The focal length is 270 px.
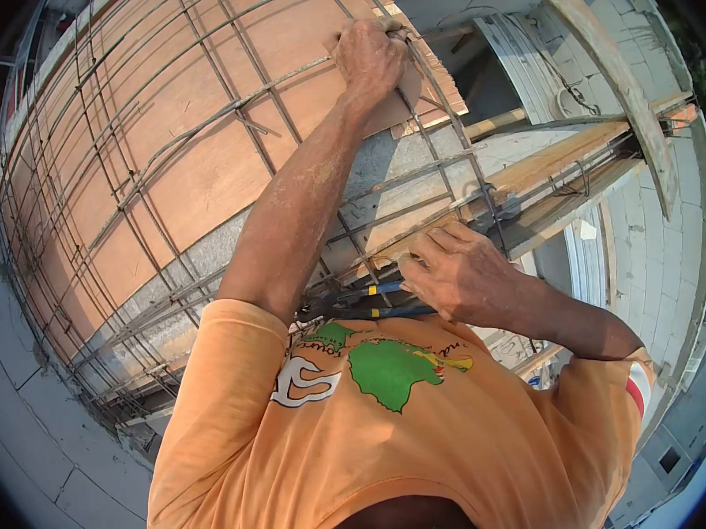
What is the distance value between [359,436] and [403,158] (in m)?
0.304

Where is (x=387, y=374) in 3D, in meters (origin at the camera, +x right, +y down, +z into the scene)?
(0.029, 0.090, 0.208)

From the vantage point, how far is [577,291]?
63.41 inches

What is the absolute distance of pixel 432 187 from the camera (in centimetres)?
32.9

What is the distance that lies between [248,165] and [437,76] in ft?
0.893

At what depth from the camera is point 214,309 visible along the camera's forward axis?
0.654 feet

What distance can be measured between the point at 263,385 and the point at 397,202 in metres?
0.261

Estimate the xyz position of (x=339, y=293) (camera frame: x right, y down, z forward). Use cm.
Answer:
(-1.8, 3.8, 35.4)

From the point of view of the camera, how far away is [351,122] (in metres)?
0.217

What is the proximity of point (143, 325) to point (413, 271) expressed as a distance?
1.454ft

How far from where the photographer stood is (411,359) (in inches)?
9.25

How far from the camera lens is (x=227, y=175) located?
1.001 ft

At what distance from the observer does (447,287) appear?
219mm

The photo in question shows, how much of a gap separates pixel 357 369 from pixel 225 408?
11.1cm

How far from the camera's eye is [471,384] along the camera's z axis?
0.202 meters

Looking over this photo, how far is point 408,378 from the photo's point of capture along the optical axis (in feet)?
0.669

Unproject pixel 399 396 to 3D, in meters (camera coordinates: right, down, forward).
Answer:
(0.035, 0.100, 0.186)

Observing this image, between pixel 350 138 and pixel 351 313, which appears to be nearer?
pixel 350 138

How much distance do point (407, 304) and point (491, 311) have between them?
0.169 m
